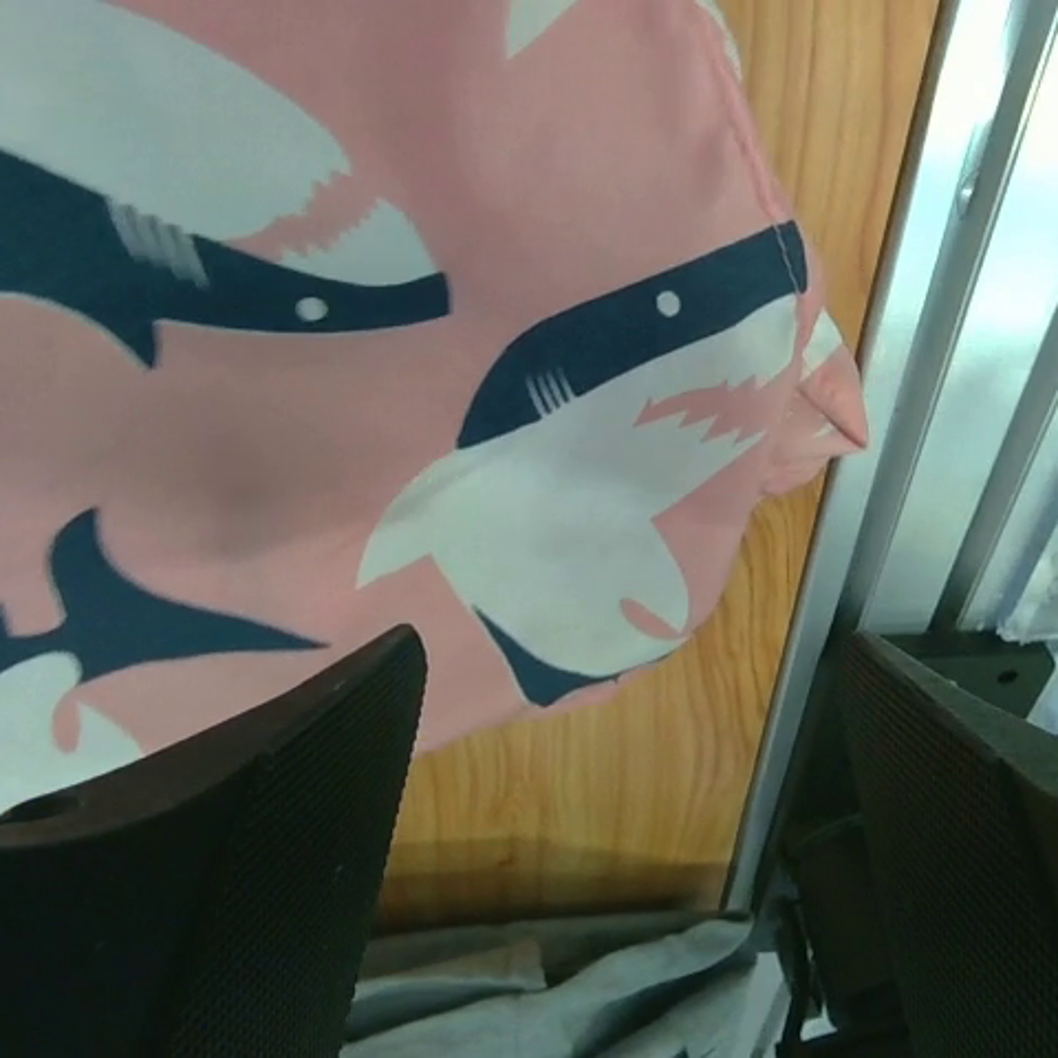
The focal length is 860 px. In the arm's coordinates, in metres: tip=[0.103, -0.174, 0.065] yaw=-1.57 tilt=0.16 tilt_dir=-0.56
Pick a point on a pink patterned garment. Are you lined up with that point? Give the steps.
Pink patterned garment: pixel (344, 320)
Where the gripper would land: (613, 476)
Error right in the image ≈ -0.049 m
Error up in the image ≈ 0.038 m
Image right, in the arm's axes = (cos(yaw), sin(yaw)) = (cos(-1.57), sin(-1.57)) = (0.001, -1.000)
Image up, in the arm's axes = (-sin(yaw), cos(yaw)) = (1.000, 0.001)
Move = error right * image right + error up * image up = -0.049 * (0.001, -1.000) + 0.038 * (1.000, 0.001) = (0.038, 0.049) m
Target = tip + move = (0.103, -0.174) + (0.038, 0.049) = (0.141, -0.125) m
Length of the move = sqrt(0.038^2 + 0.049^2) = 0.062 m
Lined up (within 0.02 m)? 0.062 >= 0.02, so no
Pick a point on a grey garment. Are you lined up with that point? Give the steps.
Grey garment: pixel (545, 990)
Where the gripper would land: (613, 476)
Error right in the image ≈ -0.027 m
Error up in the image ≈ -0.178 m
Image right, in the arm's axes = (cos(yaw), sin(yaw)) = (cos(-1.57), sin(-1.57)) = (0.001, -1.000)
Image up, in the arm's axes = (-sin(yaw), cos(yaw)) = (1.000, 0.001)
Move = error right * image right + error up * image up = -0.027 * (0.001, -1.000) + (-0.178) * (1.000, 0.001) = (-0.178, 0.027) m
Target = tip + move = (0.103, -0.174) + (-0.178, 0.027) = (-0.075, -0.147) m
Length of the move = sqrt((-0.178)^2 + 0.027^2) = 0.180 m
Lined up (within 0.02 m)? 0.180 >= 0.02, so no
